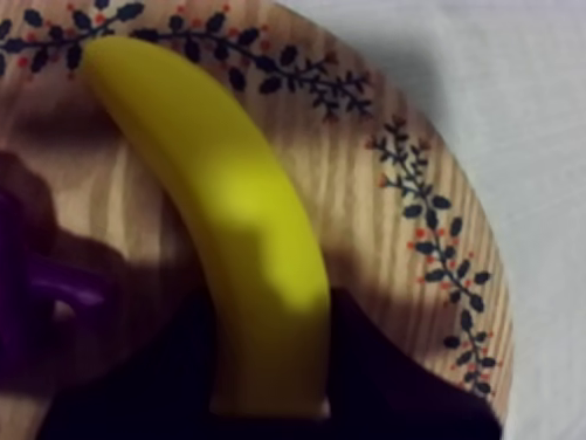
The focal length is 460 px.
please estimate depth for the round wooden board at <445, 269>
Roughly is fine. 15 centimeters
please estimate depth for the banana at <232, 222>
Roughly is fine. 10 centimeters
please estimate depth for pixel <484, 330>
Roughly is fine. 16 centimeters
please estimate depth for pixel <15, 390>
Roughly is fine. 12 centimeters
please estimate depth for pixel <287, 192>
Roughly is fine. 11 centimeters
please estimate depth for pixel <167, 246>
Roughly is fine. 13 centimeters
